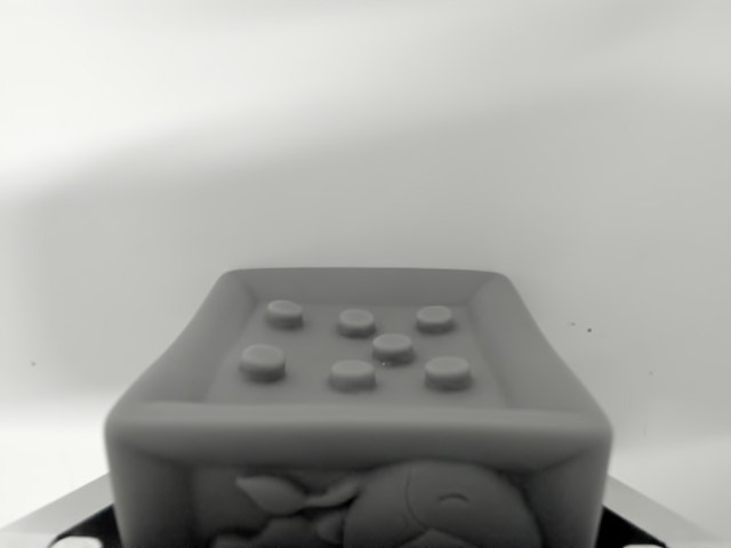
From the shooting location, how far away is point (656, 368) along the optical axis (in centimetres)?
11.8

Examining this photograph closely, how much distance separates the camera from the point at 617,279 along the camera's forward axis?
4.42 inches

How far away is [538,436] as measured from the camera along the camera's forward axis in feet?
0.208

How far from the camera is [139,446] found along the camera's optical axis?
62mm

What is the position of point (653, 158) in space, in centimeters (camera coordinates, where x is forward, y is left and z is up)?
(10.5, -5.0, 2.1)

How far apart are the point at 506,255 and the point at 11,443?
11.1 cm

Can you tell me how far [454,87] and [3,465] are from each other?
12.2 centimetres

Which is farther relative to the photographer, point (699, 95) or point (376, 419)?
point (699, 95)

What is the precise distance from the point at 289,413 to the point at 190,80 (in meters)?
0.067

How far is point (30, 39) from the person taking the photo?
10.0 cm

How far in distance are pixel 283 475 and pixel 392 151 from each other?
62mm

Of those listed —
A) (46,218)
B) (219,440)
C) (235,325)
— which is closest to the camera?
(219,440)

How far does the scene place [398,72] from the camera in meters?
0.101

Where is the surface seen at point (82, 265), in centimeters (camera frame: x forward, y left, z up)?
(11.2, 5.6, 0.2)

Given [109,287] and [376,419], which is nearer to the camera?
[376,419]

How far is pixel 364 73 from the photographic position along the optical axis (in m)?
0.101

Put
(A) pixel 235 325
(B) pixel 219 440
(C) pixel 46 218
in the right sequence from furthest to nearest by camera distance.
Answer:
(C) pixel 46 218 → (A) pixel 235 325 → (B) pixel 219 440

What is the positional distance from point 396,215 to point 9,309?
79 mm

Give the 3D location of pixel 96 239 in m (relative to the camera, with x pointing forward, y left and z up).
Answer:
(0.111, 0.053, 0.007)

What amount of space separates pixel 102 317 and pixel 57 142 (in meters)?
0.034

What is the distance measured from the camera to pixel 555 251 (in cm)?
11.1

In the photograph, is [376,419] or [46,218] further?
[46,218]

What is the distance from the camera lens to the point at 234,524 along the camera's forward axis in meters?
0.067
